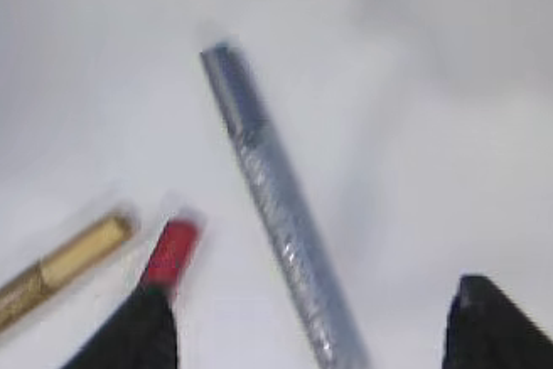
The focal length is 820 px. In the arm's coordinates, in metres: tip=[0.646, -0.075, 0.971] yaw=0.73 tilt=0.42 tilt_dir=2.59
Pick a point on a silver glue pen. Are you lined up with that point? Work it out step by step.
Silver glue pen: at (280, 213)
Going straight down, the gripper lands at: (358, 188)
Offset right in the image ≈ -0.026 m
Offset up in the image ≈ -0.009 m
Image right, in the arm's axes = (cos(yaw), sin(yaw)) = (cos(0.73), sin(0.73)) = (0.745, 0.667)
Image up, in the arm's axes = (-sin(yaw), cos(yaw)) = (-0.667, 0.745)
Move = offset right × image right + offset up × image up = -0.026 × (0.745, 0.667) + (-0.009) × (-0.667, 0.745) = (-0.013, -0.024) m
Goal = tip + move = (0.646, -0.075) + (-0.013, -0.024) = (0.633, -0.099) m
Length of the move = √((-0.013)² + (-0.024)²) = 0.027 m
Lined up (within 0.02 m)? 0.027 ≥ 0.02, so no
